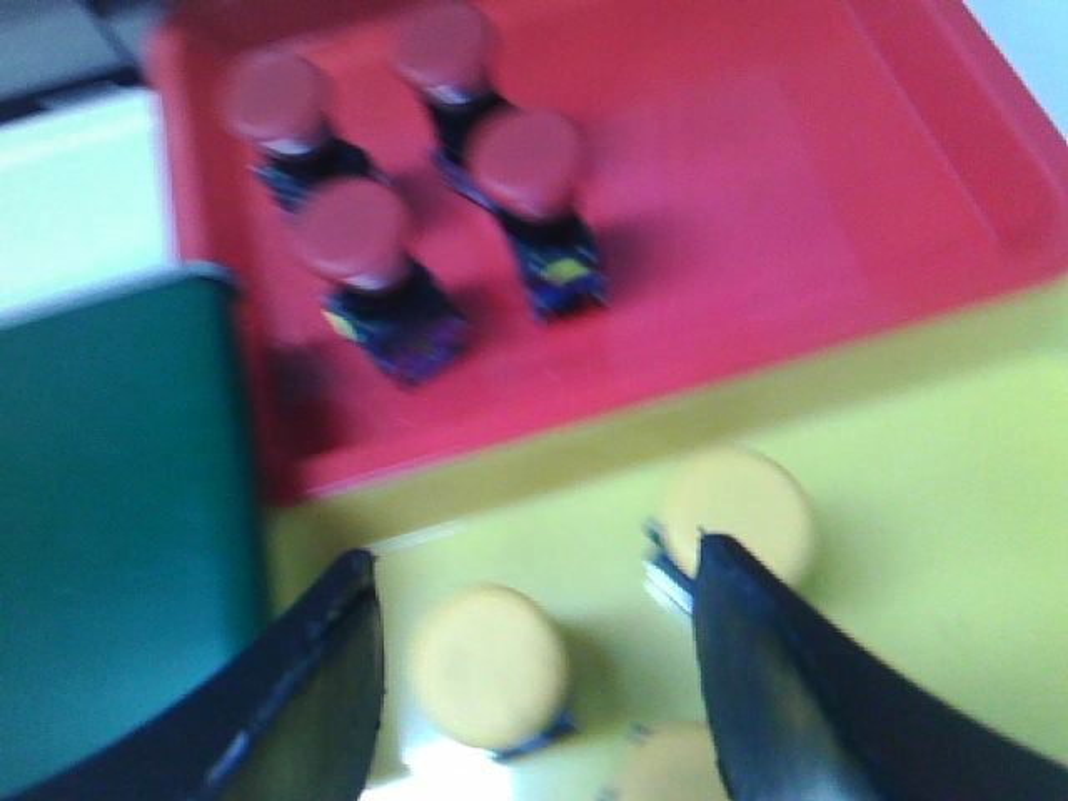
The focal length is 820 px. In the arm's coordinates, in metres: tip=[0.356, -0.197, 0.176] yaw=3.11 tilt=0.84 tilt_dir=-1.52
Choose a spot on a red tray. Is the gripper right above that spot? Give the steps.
Red tray: at (821, 174)
Spot straight below the gripper: (597, 720)
Offset right in the picture ~ 0.102 m
Offset up in the picture ~ 0.204 m
Picture right, in the arm's axes = (cos(yaw), sin(yaw)) = (cos(3.11), sin(3.11)) = (-1.000, 0.032)
Picture up, in the arm's axes = (-sin(yaw), cos(yaw)) = (-0.032, -1.000)
Move = offset right * picture right + offset up * picture up = 0.102 * (-1.000, 0.032) + 0.204 * (-0.032, -1.000) = (-0.109, -0.201) m
Target = tip + move = (0.356, -0.197) + (-0.109, -0.201) = (0.247, -0.398) m
Length of the move = sqrt((-0.109)**2 + (-0.201)**2) = 0.229 m
Lined up (within 0.02 m)? 0.229 >= 0.02, so no
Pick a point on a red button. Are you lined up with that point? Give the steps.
Red button: at (354, 226)
Spot straight below the gripper: (597, 720)
Offset right in the picture ~ -0.066 m
Offset up in the picture ~ 0.138 m
Picture right, in the arm's axes = (cos(yaw), sin(yaw)) = (cos(3.11), sin(3.11)) = (-1.000, 0.032)
Picture up, in the arm's axes = (-sin(yaw), cos(yaw)) = (-0.032, -1.000)
Move = offset right * picture right + offset up * picture up = -0.066 * (-1.000, 0.032) + 0.138 * (-0.032, -1.000) = (0.062, -0.140) m
Target = tip + move = (0.356, -0.197) + (0.062, -0.140) = (0.418, -0.337) m
Length of the move = sqrt(0.062**2 + (-0.140)**2) = 0.153 m
Lined up (within 0.02 m)? 0.153 >= 0.02, so no
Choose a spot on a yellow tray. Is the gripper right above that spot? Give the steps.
Yellow tray: at (921, 434)
Spot straight below the gripper: (597, 720)
Offset right in the picture ~ 0.118 m
Offset up in the picture ~ 0.091 m
Picture right, in the arm's axes = (cos(yaw), sin(yaw)) = (cos(3.11), sin(3.11)) = (-1.000, 0.032)
Picture up, in the arm's axes = (-sin(yaw), cos(yaw)) = (-0.032, -1.000)
Move = offset right * picture right + offset up * picture up = 0.118 * (-1.000, 0.032) + 0.091 * (-0.032, -1.000) = (-0.121, -0.087) m
Target = tip + move = (0.356, -0.197) + (-0.121, -0.087) = (0.235, -0.284) m
Length of the move = sqrt((-0.121)**2 + (-0.087)**2) = 0.149 m
Lined up (within 0.02 m)? 0.149 >= 0.02, so no
